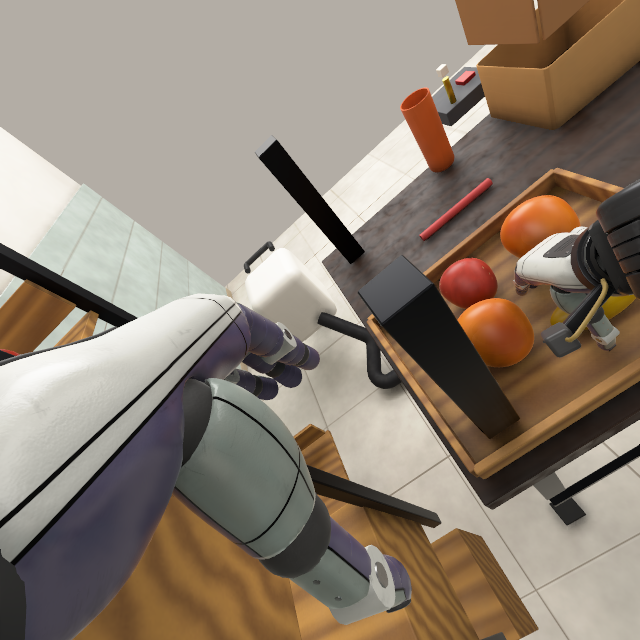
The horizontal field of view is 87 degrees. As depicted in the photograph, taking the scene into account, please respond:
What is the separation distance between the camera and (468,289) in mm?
463

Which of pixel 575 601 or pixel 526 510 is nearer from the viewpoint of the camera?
pixel 575 601

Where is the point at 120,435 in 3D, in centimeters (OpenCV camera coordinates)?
(-3.4, 2.0, 5.7)

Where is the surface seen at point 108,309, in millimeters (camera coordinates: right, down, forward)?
(-451, -22, 720)

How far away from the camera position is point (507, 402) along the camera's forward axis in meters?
0.358

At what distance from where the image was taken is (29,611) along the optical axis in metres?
0.043

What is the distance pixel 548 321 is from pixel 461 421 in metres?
0.170

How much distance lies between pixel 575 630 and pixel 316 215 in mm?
1173

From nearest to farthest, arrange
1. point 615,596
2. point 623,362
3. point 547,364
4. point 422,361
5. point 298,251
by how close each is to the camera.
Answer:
point 422,361 → point 623,362 → point 547,364 → point 615,596 → point 298,251

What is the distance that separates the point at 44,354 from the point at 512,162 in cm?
77.9

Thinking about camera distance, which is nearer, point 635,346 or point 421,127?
point 635,346

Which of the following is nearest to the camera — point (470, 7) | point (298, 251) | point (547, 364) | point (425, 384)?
point (547, 364)

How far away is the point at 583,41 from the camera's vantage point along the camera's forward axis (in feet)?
1.768

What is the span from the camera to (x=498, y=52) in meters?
0.677

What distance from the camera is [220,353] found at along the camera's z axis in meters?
0.100

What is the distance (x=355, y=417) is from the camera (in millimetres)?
1513

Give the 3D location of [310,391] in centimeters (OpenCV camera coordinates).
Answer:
(-4.9, 37.2, 175.4)

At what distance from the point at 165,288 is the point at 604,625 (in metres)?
2.226

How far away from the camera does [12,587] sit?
41 mm

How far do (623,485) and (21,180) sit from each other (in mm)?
2666

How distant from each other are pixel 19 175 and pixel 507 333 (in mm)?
2266

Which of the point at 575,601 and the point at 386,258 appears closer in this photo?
the point at 386,258

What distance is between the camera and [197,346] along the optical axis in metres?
0.090
